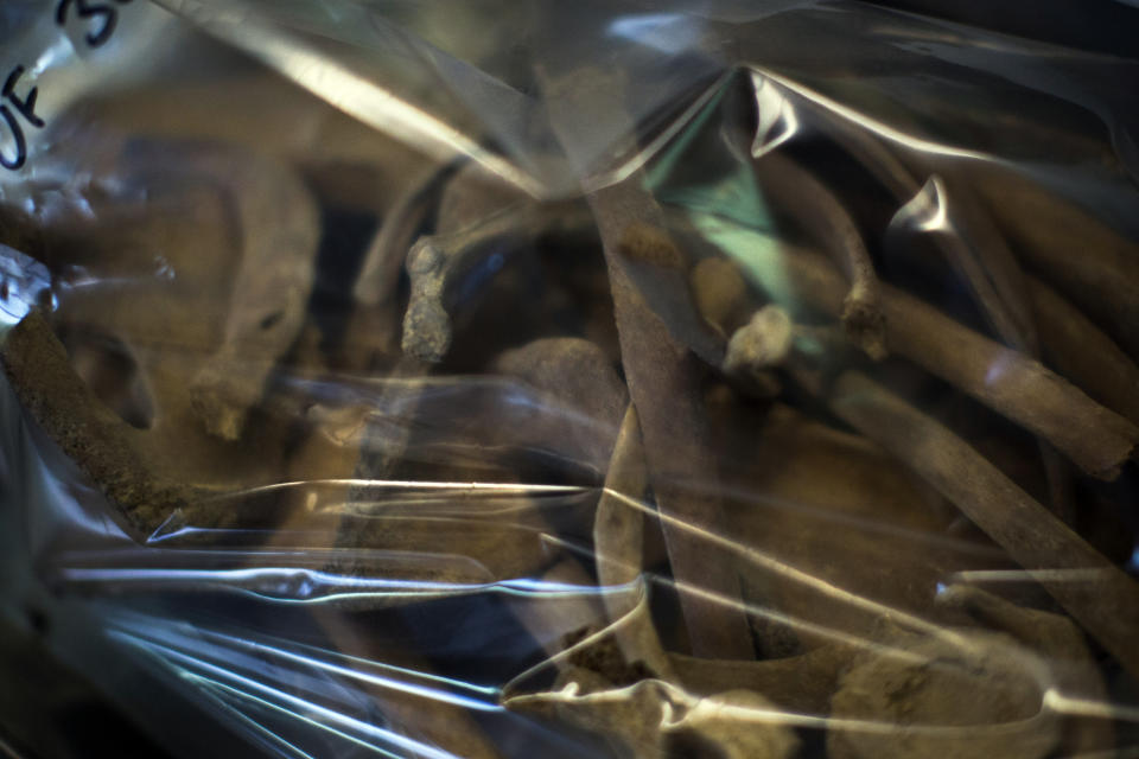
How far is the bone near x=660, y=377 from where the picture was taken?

0.398 meters.

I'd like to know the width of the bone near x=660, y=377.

0.022 meters.

